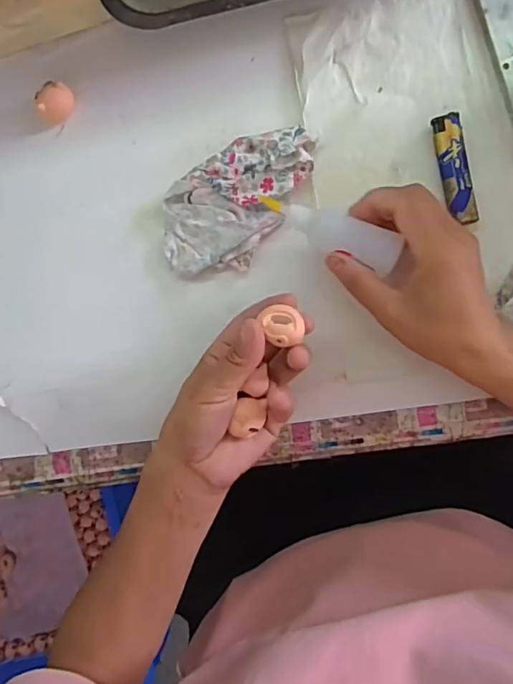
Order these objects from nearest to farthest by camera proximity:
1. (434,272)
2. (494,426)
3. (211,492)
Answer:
(434,272)
(211,492)
(494,426)

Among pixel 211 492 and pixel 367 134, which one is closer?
pixel 211 492

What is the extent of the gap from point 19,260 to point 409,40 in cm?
34.8

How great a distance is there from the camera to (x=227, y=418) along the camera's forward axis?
13.39 inches

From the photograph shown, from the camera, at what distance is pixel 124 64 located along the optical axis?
1.367 feet

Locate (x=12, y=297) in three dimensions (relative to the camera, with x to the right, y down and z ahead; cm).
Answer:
(-19.6, -3.6, 41.9)

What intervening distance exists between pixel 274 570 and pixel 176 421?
0.20 m

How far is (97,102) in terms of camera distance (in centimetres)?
42.1

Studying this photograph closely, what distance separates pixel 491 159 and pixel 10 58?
384 mm

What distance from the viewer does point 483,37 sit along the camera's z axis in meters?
0.39

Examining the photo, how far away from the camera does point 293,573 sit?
1.447 feet

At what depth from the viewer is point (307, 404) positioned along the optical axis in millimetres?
403

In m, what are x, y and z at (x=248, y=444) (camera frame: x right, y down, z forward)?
(-0.006, 0.070, 0.356)

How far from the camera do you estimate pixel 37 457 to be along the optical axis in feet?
1.38

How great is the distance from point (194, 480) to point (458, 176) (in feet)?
0.94

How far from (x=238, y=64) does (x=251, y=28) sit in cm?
3.0

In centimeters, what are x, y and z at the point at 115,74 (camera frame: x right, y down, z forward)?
(-11.3, -21.5, 41.8)

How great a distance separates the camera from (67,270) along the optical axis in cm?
41.5

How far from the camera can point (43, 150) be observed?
1.390 ft

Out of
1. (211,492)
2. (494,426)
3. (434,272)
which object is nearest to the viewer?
(434,272)

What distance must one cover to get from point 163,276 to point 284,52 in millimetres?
196

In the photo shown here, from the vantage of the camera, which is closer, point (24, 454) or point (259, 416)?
point (259, 416)

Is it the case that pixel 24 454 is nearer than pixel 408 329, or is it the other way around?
pixel 408 329
